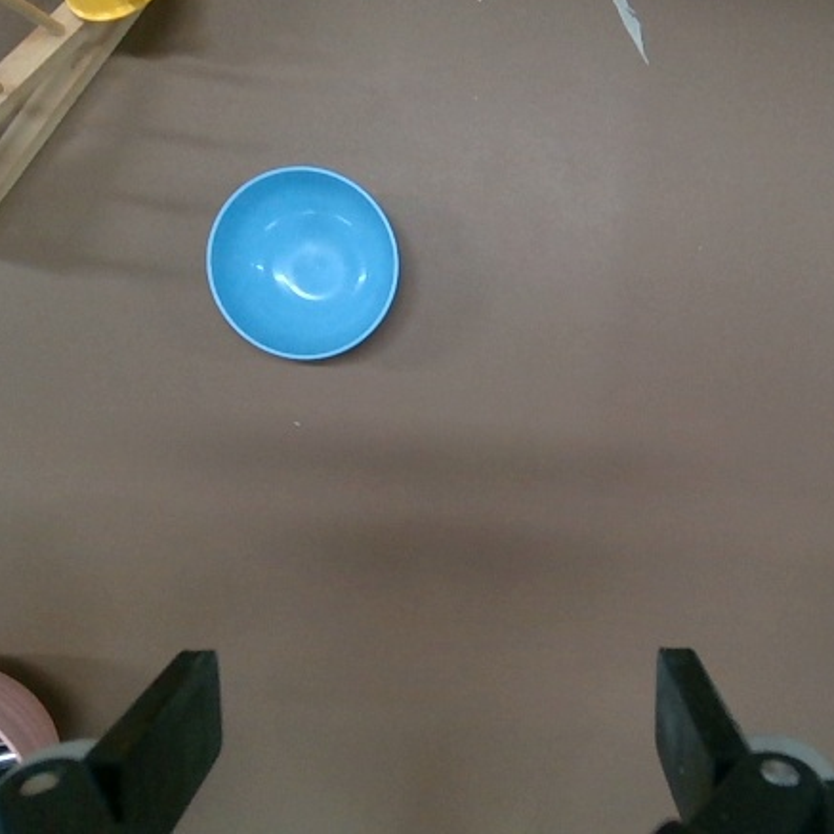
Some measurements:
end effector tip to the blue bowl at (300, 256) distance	44.0cm
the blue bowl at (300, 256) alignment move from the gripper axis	left by 13.0cm, up by 12.3cm
